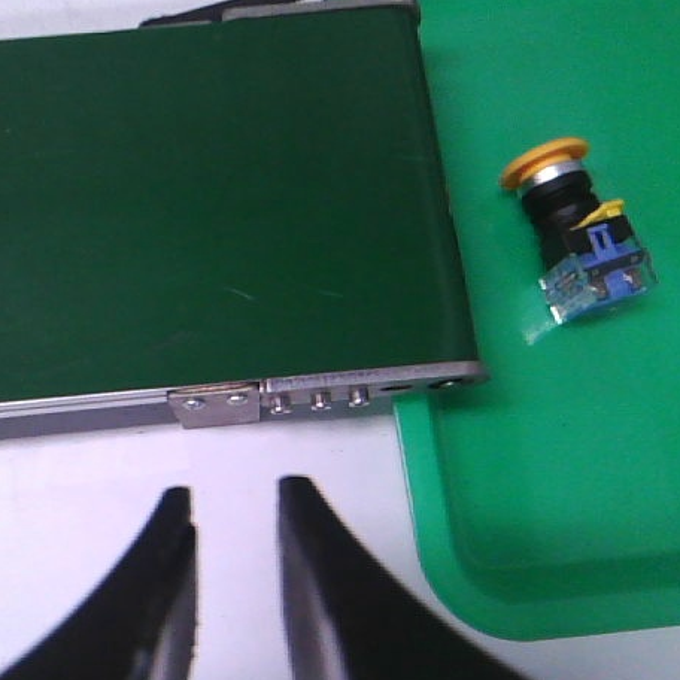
<question>Is the green tray at (561,474) left or right of the robot hand?</question>
<answer>right</answer>
<question>If we only count the gripper's forward direction, how far is the green tray at (561,474) from the fingertips? In m, please.</question>
<answer>0.149</answer>
